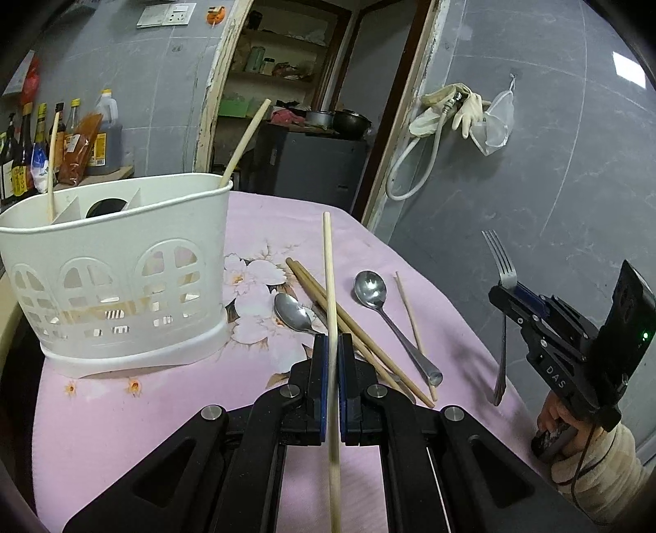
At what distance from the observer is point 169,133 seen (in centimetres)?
54.8

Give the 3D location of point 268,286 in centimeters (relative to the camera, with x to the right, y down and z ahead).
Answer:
(-6.7, 1.1, 26.9)

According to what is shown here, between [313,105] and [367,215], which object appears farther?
[313,105]

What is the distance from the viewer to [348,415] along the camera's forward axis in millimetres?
72

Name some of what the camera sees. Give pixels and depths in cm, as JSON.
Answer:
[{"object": "white caddy", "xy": [119, 266], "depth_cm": 10.2}, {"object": "pale wooden chopstick", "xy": [330, 312], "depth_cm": 13.9}]

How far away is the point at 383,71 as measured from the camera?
1089 mm

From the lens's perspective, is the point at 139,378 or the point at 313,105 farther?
the point at 313,105

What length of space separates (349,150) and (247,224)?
42.21 inches

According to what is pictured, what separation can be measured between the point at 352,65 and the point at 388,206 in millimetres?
1289

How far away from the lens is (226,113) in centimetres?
142.3

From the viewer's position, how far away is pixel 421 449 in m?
0.050

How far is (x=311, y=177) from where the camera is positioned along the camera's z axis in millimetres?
1226

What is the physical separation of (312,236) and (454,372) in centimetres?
29.1

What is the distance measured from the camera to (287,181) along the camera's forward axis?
3.872ft

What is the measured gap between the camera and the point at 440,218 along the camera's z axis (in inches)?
34.94

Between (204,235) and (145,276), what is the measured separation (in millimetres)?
44

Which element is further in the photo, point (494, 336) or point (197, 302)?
point (494, 336)

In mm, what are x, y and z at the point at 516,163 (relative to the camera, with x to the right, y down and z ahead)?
(593, -361, 574)
